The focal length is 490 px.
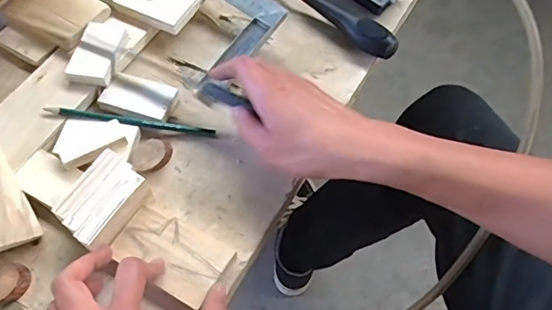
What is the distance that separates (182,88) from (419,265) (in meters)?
0.794

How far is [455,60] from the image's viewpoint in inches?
53.54

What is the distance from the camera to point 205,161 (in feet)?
1.575

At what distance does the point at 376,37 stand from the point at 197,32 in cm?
20.1

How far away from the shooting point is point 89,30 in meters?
0.520

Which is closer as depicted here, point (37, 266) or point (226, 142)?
point (37, 266)

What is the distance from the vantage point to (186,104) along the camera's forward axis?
518 mm

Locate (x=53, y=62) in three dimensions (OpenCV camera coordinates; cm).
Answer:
(-23.6, -9.8, 52.2)

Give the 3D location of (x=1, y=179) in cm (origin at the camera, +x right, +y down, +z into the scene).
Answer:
(-24.2, 2.1, 43.5)

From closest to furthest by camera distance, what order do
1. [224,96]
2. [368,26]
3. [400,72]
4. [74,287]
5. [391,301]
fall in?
[74,287]
[224,96]
[368,26]
[391,301]
[400,72]

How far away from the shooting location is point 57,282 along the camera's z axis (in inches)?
14.47

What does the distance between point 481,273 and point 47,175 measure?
462mm

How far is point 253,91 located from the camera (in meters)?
0.420

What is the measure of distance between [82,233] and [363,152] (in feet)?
0.765

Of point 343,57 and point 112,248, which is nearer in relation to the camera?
point 112,248

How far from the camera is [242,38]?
1.726 ft

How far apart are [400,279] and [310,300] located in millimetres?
215

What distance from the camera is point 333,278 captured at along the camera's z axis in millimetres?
1082

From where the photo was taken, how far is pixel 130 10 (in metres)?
0.553

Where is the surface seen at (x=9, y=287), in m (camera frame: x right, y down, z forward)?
(-0.222, 0.111, 0.411)

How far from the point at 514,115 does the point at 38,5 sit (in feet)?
4.068

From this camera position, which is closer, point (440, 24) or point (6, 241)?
point (6, 241)

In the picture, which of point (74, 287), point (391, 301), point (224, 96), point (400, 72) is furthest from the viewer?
point (400, 72)
